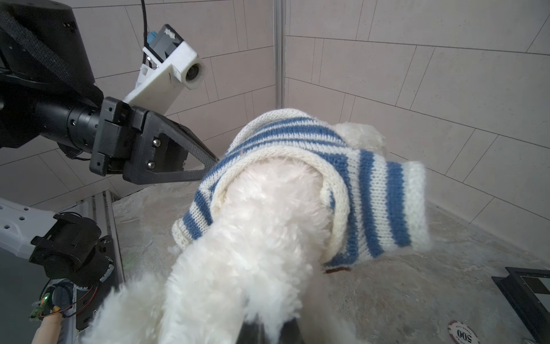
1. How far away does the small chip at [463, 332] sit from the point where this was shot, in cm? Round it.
33
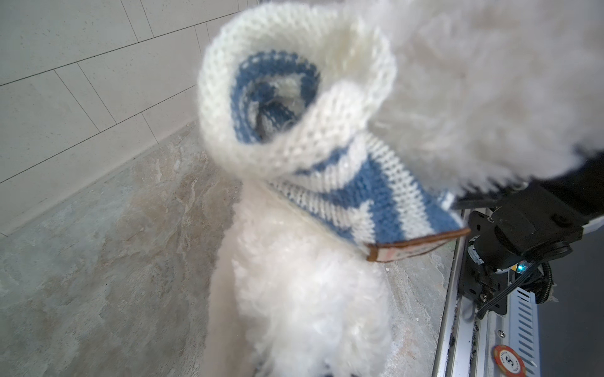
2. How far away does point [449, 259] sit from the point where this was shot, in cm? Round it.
41
